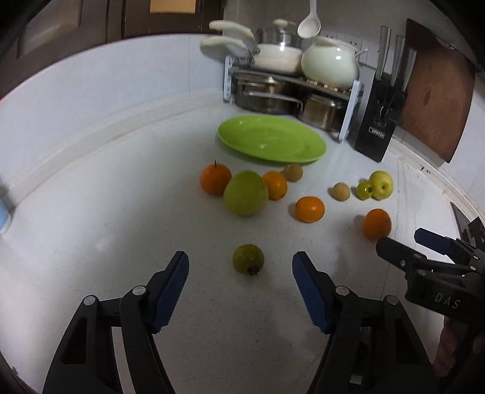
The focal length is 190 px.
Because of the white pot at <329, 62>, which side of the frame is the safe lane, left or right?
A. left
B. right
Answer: A
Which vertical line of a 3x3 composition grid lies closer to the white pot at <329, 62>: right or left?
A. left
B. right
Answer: B
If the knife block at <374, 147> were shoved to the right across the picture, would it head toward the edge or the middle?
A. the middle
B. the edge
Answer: B
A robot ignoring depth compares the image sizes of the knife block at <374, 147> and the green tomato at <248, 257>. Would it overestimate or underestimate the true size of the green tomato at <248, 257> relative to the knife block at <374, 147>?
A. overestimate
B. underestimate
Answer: A
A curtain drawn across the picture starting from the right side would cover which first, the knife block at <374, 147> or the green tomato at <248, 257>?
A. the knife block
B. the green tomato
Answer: A
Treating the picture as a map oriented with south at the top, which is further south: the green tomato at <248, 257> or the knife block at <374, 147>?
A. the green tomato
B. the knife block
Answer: B
